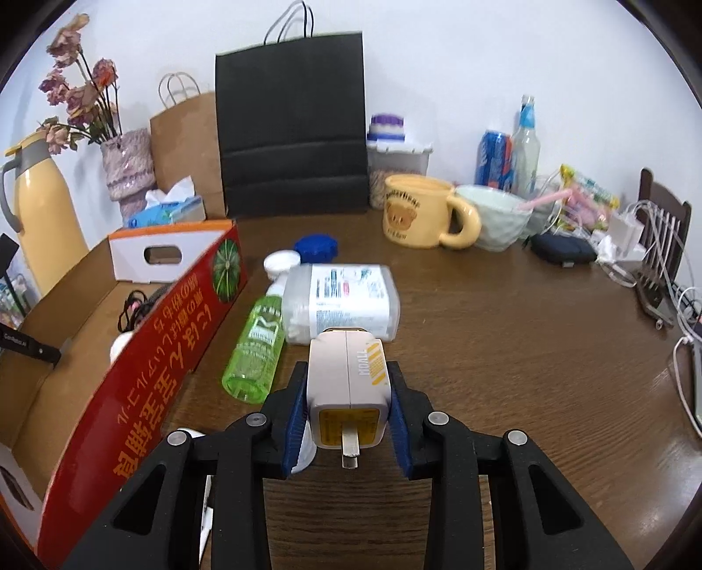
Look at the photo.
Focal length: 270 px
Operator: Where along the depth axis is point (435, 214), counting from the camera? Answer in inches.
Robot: 12.2 inches
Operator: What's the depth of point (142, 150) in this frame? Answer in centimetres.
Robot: 39.5 centimetres
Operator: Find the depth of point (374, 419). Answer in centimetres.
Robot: 9.4 centimetres
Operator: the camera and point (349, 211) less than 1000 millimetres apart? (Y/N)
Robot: Y
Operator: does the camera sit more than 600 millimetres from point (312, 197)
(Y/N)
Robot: N
